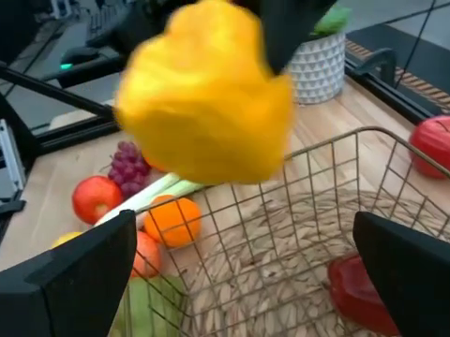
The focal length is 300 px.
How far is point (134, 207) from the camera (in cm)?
42.7
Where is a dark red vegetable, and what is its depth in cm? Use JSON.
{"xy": [358, 303], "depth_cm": 25.8}
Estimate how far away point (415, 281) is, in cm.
7.8
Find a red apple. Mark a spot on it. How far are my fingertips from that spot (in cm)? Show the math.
Where the fingertips would meet: at (250, 222), depth ~ 10.9 cm
Red apple: at (97, 197), depth ~ 44.1 cm
Ahead = object depth - fingertip depth = 44.1 - 10.9 = 33.2 cm
Right of the fingertips ~ -19.0 cm
Down from the fingertips ~ 2.1 cm
Straight-line distance = sqrt(ahead**2 + right**2 + down**2) = sqrt(33.2**2 + (-19.0)**2 + 2.1**2) = 38.3 cm
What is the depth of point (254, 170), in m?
0.134
